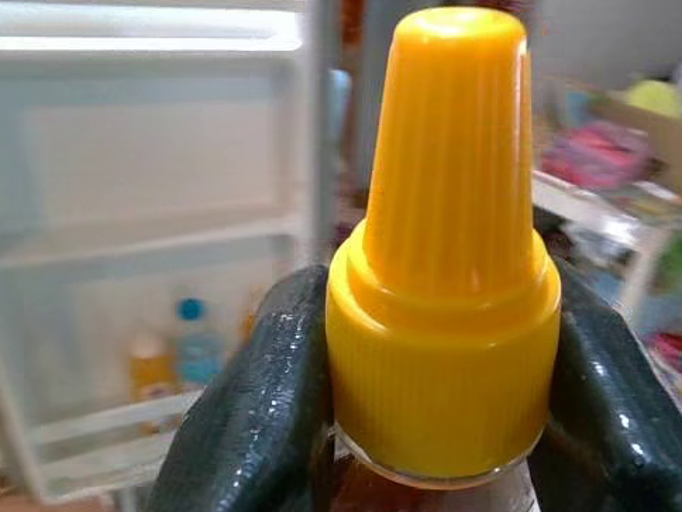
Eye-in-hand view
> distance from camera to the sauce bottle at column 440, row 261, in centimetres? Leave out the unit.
6.0
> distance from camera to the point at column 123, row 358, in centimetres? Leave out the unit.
74.7
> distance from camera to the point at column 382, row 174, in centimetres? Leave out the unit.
6.3
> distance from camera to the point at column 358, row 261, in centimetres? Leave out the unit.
6.6
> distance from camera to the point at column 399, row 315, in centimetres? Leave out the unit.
6.2
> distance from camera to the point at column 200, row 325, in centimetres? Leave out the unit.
74.5
